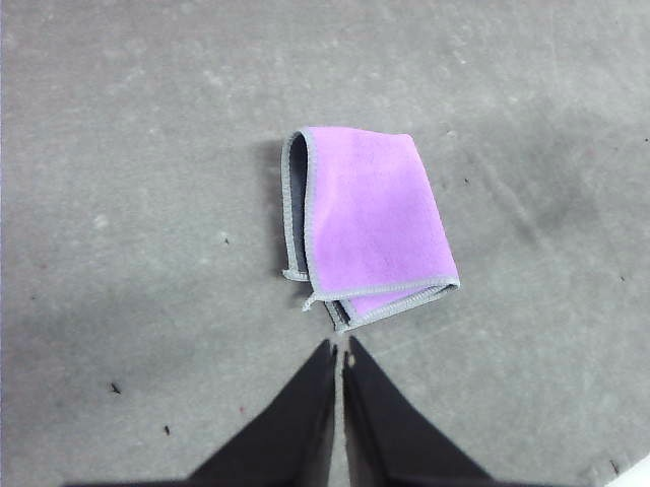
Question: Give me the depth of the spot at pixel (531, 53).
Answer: 0.508 m

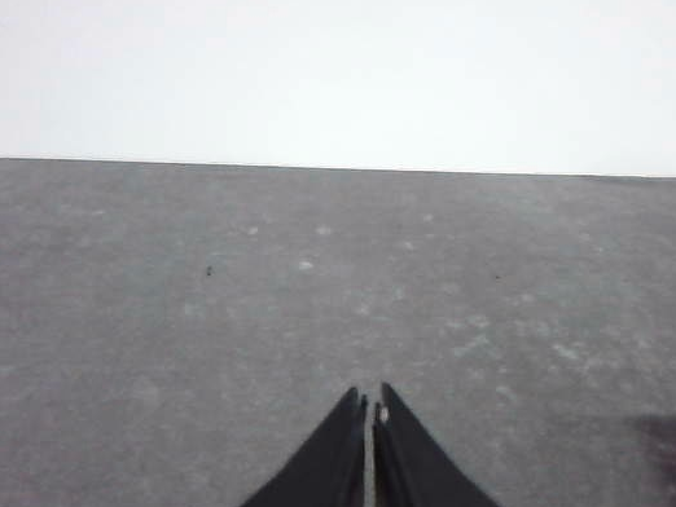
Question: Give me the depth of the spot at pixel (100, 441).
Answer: 0.303 m

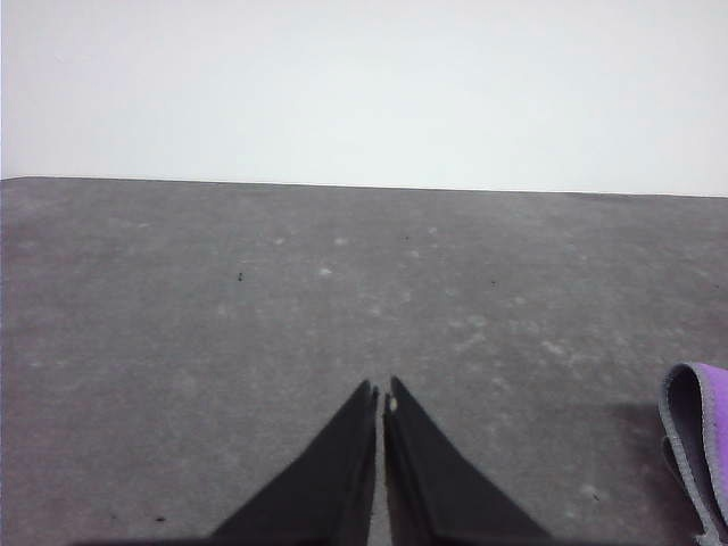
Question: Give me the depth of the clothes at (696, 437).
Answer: 0.282 m

